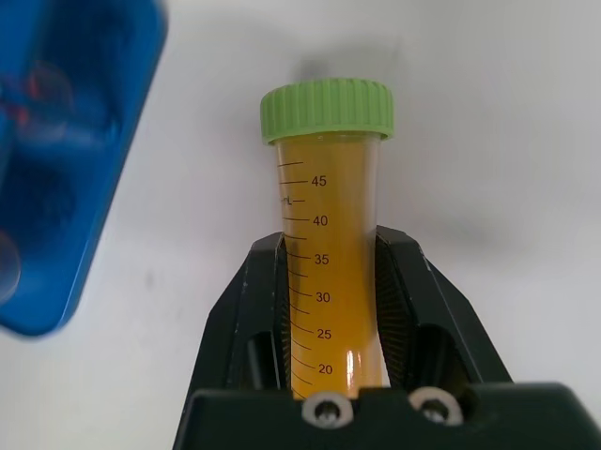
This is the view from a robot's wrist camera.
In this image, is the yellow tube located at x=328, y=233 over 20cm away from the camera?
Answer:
No
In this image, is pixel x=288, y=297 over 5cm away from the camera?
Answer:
Yes
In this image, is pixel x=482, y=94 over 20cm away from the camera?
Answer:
No
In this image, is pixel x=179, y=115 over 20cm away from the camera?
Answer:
No
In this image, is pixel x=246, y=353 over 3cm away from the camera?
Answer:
Yes
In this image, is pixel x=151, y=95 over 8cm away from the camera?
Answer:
Yes
